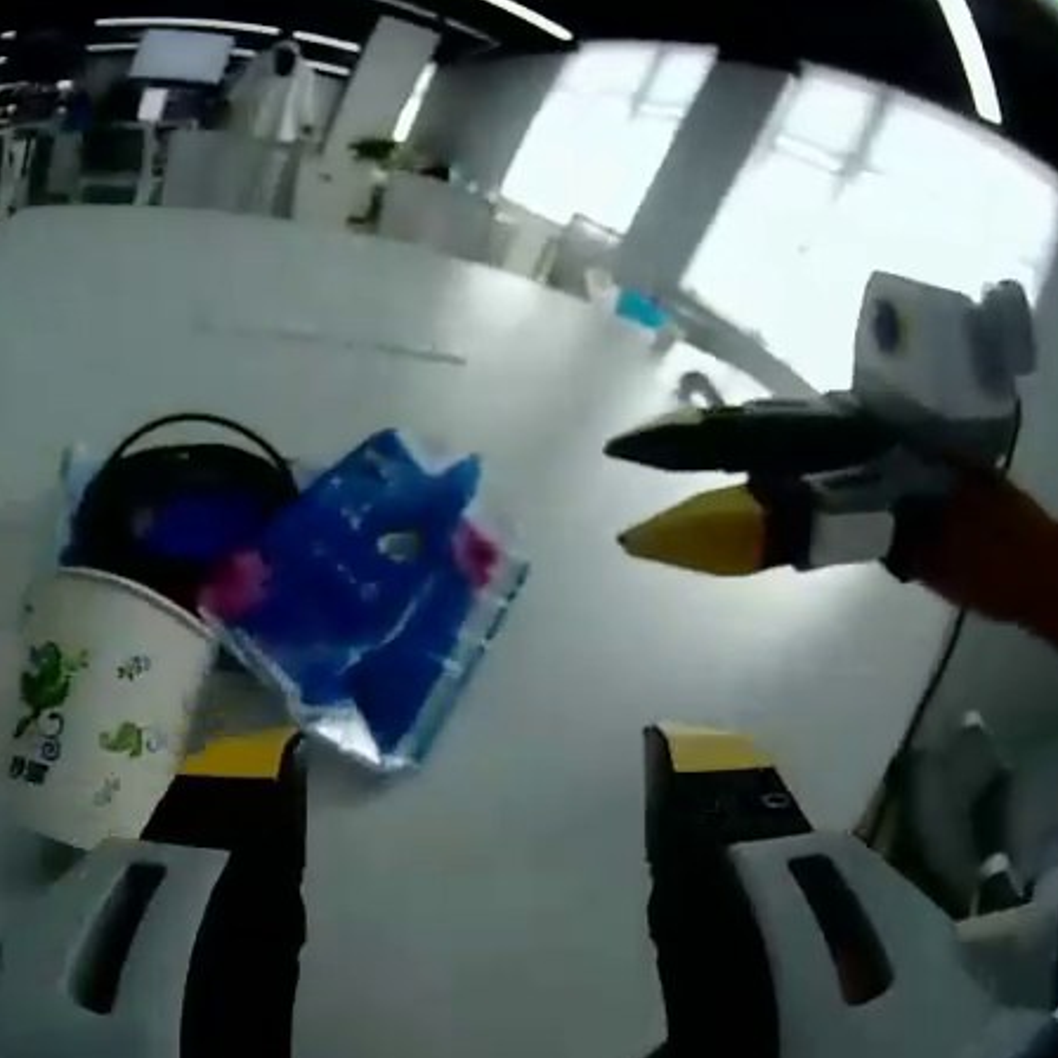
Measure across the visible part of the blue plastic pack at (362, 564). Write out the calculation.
Real size ≈ 10.8 cm
Endpoints: (298, 498), (469, 675)
Apparent size = √((469 - 298)² + (675 - 498)²) = 246 px
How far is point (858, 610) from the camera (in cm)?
49.8
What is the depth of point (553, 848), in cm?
18.1
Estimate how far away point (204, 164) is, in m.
1.02
